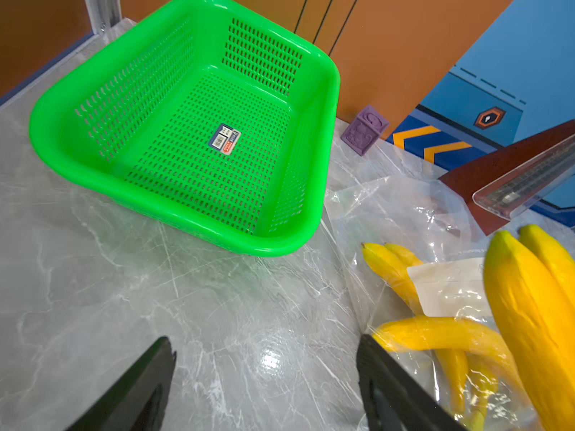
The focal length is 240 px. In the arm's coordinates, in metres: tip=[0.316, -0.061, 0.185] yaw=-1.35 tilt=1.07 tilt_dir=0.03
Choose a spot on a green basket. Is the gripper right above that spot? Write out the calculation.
Green basket: pixel (206, 158)
Spot straight below the gripper: (207, 364)
Error right in the picture ≈ -0.032 m
Error up in the picture ≈ 0.239 m
Picture right, in the arm's axes = (cos(yaw), sin(yaw)) = (cos(-1.35), sin(-1.35)) = (0.219, -0.976)
Picture up, in the arm's axes = (-sin(yaw), cos(yaw)) = (0.976, 0.219)
Move = error right × picture right + error up × picture up = -0.032 × (0.219, -0.976) + 0.239 × (0.976, 0.219) = (0.226, 0.084) m
New position = tip + move = (0.316, -0.061) + (0.226, 0.084) = (0.542, 0.023) m
Length of the move = √(0.226² + 0.084²) = 0.241 m
Lined up (within 0.02 m)? 0.241 ≥ 0.02, so no
